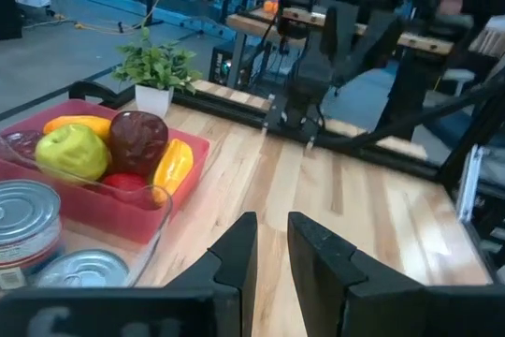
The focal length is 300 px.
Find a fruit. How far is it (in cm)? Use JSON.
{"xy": [70, 149], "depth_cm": 34.0}
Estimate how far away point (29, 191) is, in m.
0.31
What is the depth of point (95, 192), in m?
0.35
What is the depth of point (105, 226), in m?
0.38
